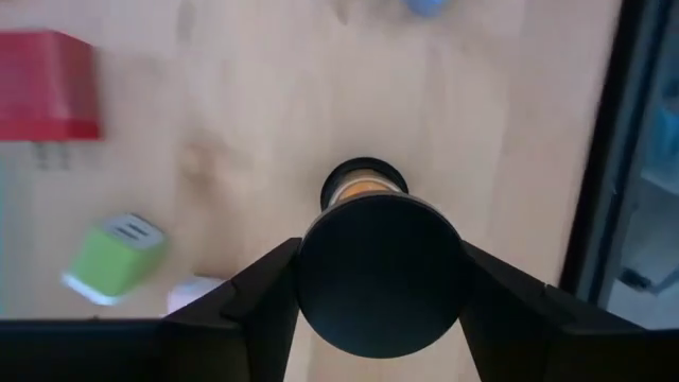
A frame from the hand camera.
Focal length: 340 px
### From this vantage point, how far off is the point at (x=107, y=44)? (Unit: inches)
7.7

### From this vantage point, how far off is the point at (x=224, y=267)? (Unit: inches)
8.4

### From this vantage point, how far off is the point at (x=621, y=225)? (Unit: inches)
7.7

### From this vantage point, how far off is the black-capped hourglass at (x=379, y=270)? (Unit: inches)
3.6

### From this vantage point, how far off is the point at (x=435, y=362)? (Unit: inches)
8.5

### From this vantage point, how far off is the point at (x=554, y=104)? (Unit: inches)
7.5

